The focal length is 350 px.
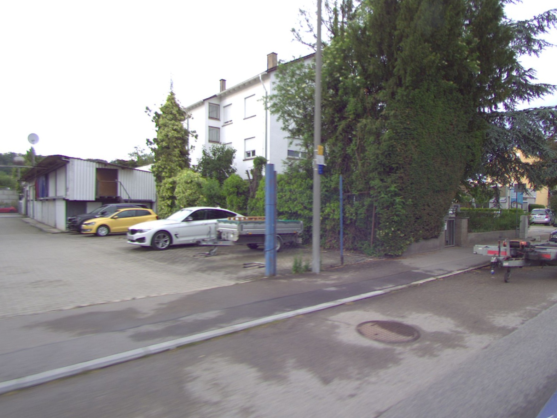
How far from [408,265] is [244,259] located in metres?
4.43

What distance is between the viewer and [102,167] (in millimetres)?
24416

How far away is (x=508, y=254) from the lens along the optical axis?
7.16m

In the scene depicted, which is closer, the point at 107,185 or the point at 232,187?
the point at 232,187

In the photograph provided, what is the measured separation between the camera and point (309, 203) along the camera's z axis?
1272 cm

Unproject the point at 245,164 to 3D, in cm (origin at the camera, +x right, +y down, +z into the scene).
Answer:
(-224, -296, 2457)

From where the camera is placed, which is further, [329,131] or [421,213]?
[329,131]

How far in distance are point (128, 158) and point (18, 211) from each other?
71.7 feet

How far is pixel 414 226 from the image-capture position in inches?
410

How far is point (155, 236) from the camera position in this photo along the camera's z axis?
12.3 m

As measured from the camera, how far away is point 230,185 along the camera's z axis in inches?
667

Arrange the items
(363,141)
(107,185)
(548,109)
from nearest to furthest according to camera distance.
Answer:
(363,141) < (548,109) < (107,185)

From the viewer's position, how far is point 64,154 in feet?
75.4

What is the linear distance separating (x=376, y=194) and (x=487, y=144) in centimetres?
526

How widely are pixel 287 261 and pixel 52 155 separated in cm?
1995

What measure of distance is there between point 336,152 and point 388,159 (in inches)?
104

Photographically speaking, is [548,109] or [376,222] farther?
[548,109]

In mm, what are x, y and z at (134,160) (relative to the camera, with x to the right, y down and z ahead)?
(-18313, -6019, 45919)

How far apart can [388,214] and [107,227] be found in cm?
1521

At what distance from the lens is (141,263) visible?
9549 mm

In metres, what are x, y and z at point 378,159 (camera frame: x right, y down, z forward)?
(2.85, -1.35, 9.85)

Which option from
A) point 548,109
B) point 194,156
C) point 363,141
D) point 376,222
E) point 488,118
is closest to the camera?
point 363,141

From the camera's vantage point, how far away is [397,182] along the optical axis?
973cm
